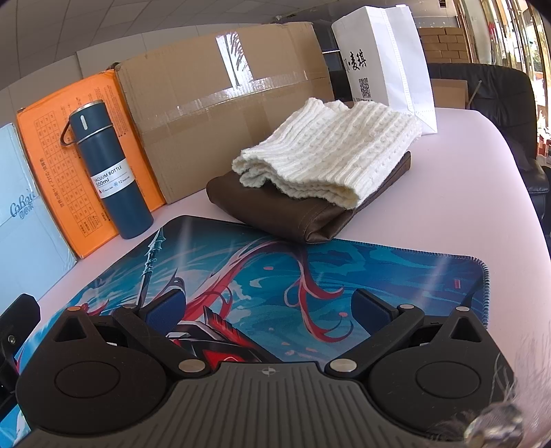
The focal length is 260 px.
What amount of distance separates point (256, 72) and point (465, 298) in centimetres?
48.2

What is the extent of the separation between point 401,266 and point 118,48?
4.658 metres

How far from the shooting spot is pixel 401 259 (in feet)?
0.598

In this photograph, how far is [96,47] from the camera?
2.561 metres

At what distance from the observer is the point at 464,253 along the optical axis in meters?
0.160

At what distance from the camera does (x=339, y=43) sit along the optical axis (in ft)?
1.502

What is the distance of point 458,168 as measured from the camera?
0.269 metres

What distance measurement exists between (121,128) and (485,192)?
0.549 m

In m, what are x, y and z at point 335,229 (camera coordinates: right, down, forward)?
(0.062, 0.000, 0.228)

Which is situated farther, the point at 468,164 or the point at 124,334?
the point at 468,164

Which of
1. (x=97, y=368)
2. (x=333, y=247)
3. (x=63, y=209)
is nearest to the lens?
(x=97, y=368)

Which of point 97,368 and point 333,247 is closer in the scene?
point 97,368

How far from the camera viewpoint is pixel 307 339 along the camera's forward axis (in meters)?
0.150

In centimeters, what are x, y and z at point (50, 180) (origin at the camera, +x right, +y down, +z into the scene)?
(-36.0, -8.1, 30.6)

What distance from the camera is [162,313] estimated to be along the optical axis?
101 millimetres

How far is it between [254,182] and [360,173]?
0.450 feet

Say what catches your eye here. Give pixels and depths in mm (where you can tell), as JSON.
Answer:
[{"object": "desk mat", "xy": [344, 269], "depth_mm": 193}, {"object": "clothes", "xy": [327, 155]}, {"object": "bottle", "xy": [110, 169], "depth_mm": 324}]

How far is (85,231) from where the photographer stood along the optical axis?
36.7 centimetres
